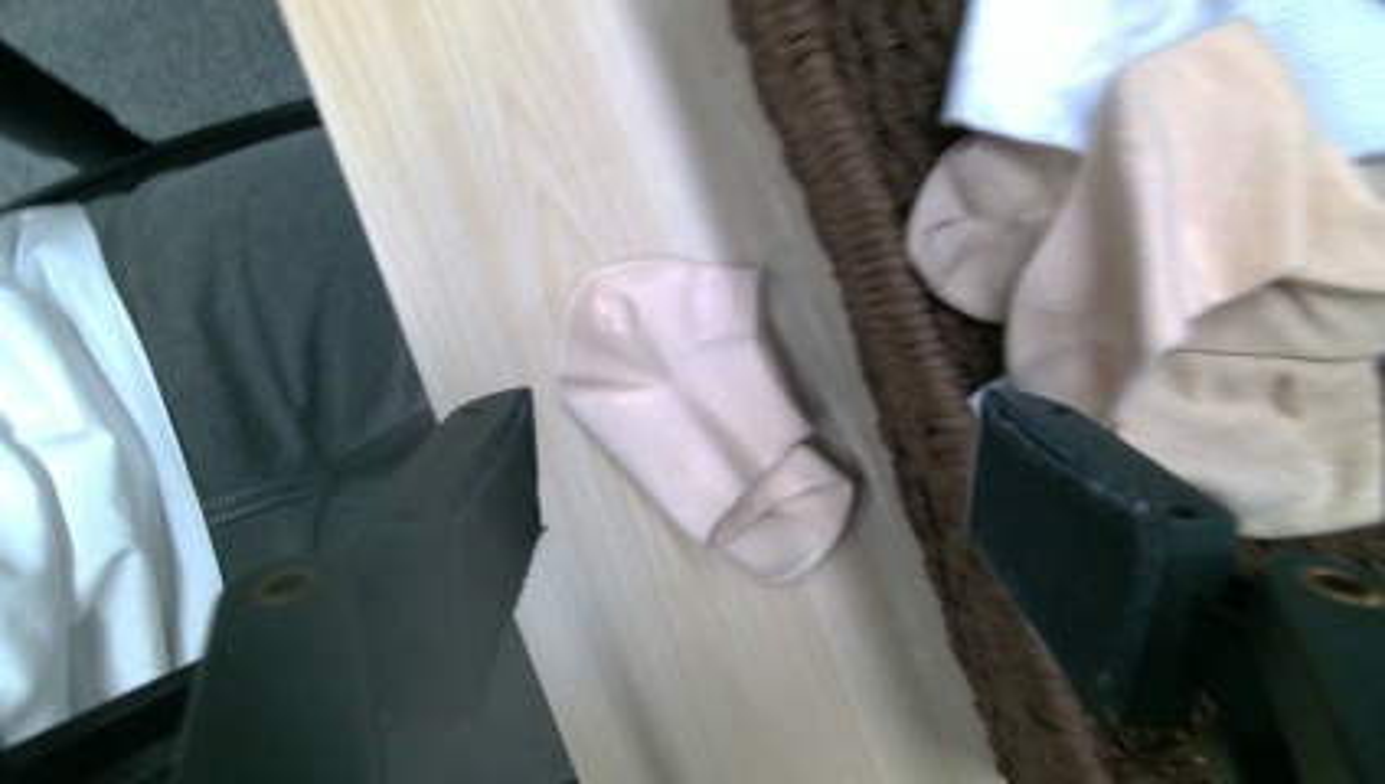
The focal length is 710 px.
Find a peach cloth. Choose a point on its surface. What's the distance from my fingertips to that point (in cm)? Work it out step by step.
Where the fingertips would meet: at (747, 432), depth: about 11.2 cm
Peach cloth: at (1190, 302), depth: about 20.4 cm
Ahead = object depth - fingertip depth = 20.4 - 11.2 = 9.2 cm
Right of the fingertips: about 13.6 cm
Down from the fingertips: about -3.2 cm
Straight-line distance = sqrt(ahead^2 + right^2 + down^2) = sqrt(9.2^2 + 13.6^2 + (-3.2)^2) = 16.7 cm
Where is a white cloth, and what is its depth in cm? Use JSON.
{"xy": [109, 560], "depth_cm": 31.6}
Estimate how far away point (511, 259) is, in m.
0.271
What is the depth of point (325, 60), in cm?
27.6
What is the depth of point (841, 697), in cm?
26.2
